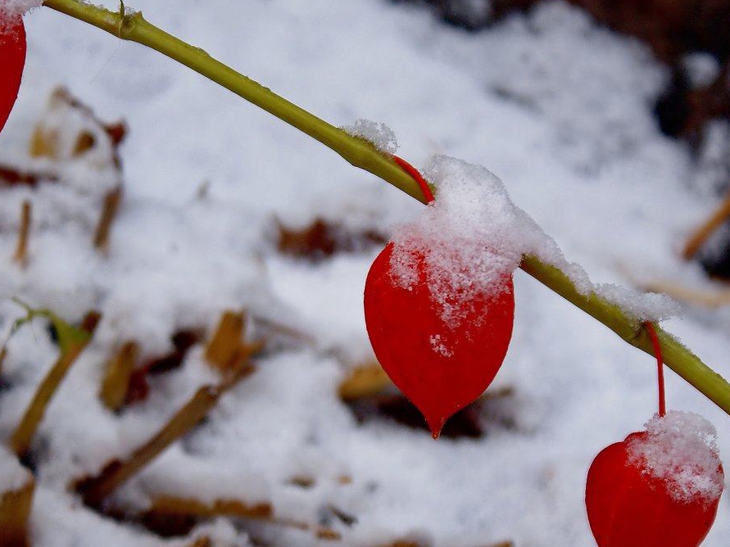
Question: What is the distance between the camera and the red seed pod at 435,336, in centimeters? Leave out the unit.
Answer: 30.7

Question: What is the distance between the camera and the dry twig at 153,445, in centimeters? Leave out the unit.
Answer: 45.4

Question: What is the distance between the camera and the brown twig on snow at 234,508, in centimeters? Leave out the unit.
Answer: 47.2

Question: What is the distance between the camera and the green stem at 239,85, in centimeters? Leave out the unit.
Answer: 32.6

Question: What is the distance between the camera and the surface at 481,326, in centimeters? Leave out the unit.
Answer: 30.7

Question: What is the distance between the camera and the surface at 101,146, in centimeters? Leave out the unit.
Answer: 64.1

